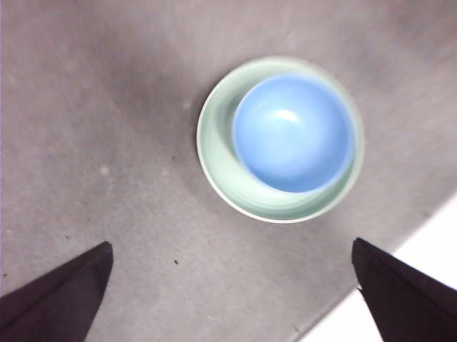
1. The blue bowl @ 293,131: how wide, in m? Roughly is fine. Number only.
0.14
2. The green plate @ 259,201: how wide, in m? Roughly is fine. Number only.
0.20
